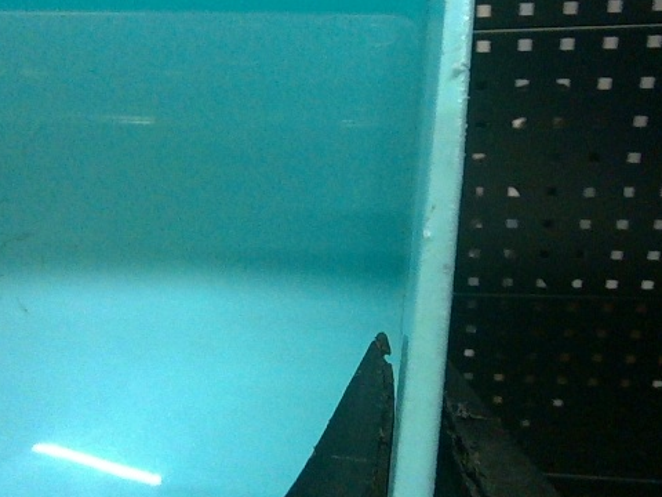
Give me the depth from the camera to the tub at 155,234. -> 175mm
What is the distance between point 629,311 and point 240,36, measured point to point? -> 574mm
